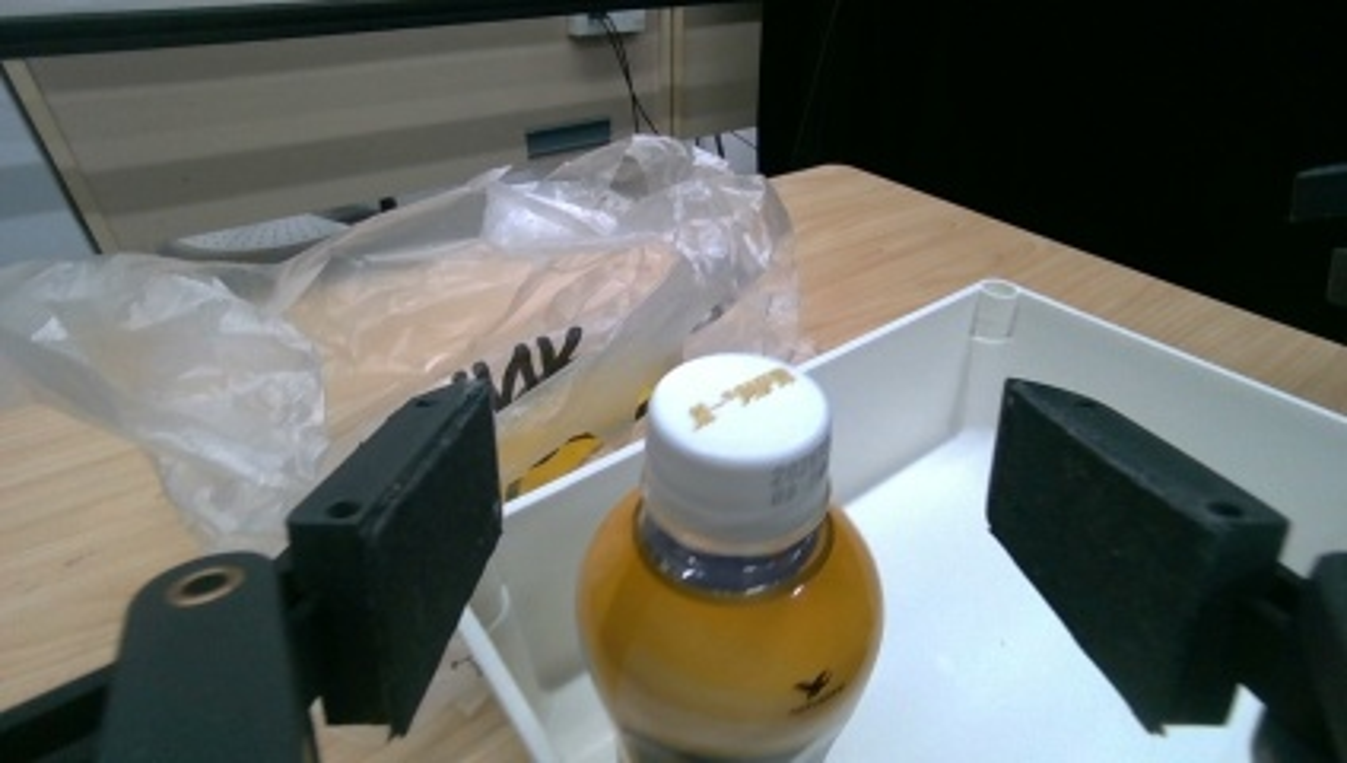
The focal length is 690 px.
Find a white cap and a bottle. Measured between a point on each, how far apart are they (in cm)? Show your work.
White cap: at (735, 411), depth ≈ 10.8 cm
Bottle: at (725, 599), depth ≈ 11.4 cm
Gap across the image ≈ 3.1 cm
Depth gap = 11.4 - 10.8 = 0.6 cm
Straight-line distance = √(gap across the image² + depth gap²) = √(3.1² + 0.6²) = 3.2 cm
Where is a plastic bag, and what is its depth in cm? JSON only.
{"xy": [548, 284], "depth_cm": 34.2}
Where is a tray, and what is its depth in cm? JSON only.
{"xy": [989, 691], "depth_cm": 24.5}
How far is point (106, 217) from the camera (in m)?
1.17
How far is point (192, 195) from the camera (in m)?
1.22
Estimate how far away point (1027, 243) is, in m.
0.58
